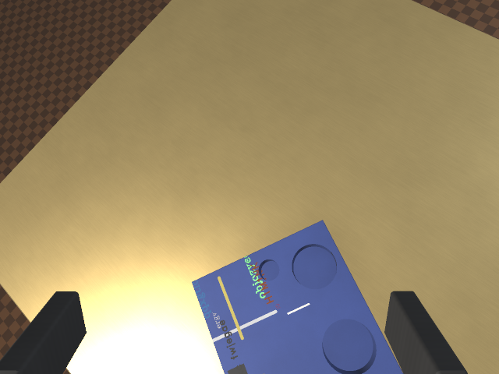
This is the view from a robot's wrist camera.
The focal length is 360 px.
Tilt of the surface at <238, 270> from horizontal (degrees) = 0
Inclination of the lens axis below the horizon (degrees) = 69
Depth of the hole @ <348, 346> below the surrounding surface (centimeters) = 2
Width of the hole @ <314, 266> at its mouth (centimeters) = 4
